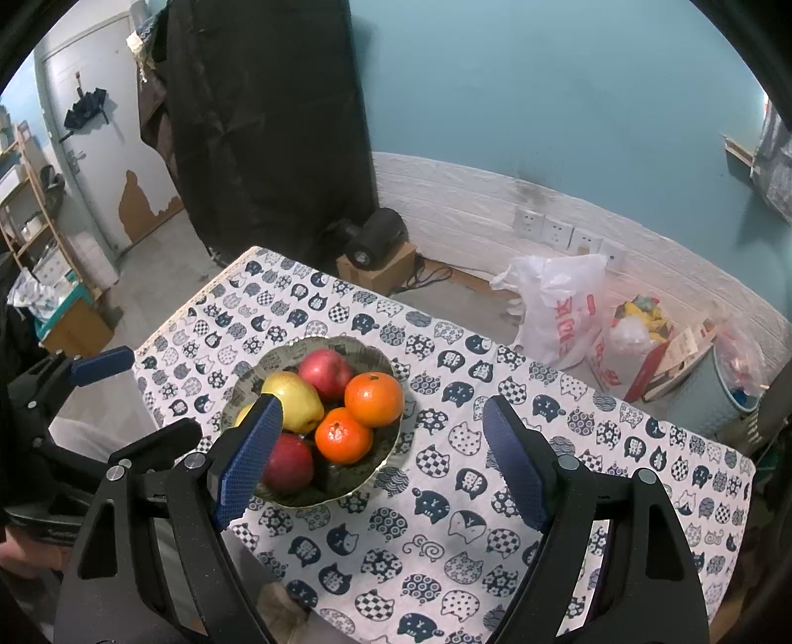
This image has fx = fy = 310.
Would the white plastic shopping bag at pixel (562,292) have to shift to the right or to the left to be centred horizontally in the shot?
(1) right (2) left
Answer: 2
Picture-wise, does getting the white plastic shopping bag at pixel (562,292) to the large orange at pixel (372,397) require moving it down or up?
(1) down (2) up
Answer: 1
Compared with the white plastic shopping bag at pixel (562,292), is the dark red apple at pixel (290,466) further right or left in the photo?
(1) right (2) left
Answer: 2
The large orange at pixel (372,397) is the target. Does the white plastic shopping bag at pixel (562,292) need to go farther from the camera or closer to it to reach it? Choose one.
(1) closer (2) farther
Answer: 1
Imagine sliding the dark red apple at pixel (290,466) to where the large orange at pixel (372,397) is: how far left/right, up/down and forward/back does it go, by the camera's axes?
(1) right 8.9 centimeters; down 7.9 centimeters; forward 1.2 centimeters (2) left 8.9 centimeters; up 7.9 centimeters; forward 1.2 centimeters (3) left 8.9 centimeters; down 7.9 centimeters; forward 1.2 centimeters (4) right 8.9 centimeters; up 7.9 centimeters; forward 1.2 centimeters
Answer: 4
